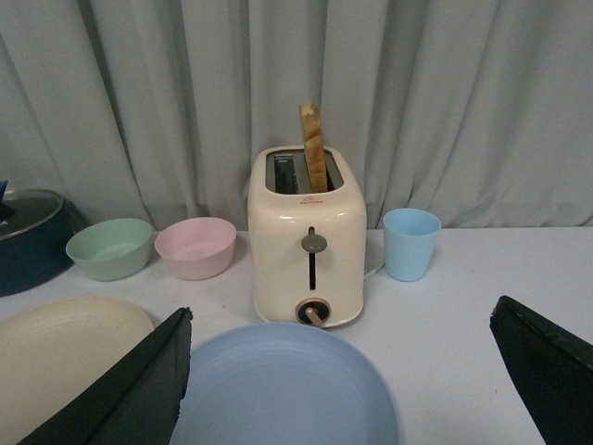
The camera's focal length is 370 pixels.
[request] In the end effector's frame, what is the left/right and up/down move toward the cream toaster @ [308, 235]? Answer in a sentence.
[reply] The in-plane displacement from the gripper axis to the cream toaster @ [308, 235] amounts to 0.1in to the right and 4.5in down.
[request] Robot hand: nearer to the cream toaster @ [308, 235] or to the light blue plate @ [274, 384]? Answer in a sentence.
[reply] Of the cream toaster @ [308, 235] and the light blue plate @ [274, 384], the one closer to the gripper's fingertips is the cream toaster.
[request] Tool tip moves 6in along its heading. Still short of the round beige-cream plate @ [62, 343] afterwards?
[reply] yes
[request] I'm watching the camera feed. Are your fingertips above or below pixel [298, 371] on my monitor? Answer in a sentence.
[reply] The fingertips appear above pixel [298, 371] in the image.
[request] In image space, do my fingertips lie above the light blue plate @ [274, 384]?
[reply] Yes.
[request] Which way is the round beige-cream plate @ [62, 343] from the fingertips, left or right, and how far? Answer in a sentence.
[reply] The lateral move that lines the hand up with the round beige-cream plate @ [62, 343] is 11.0in to the left.
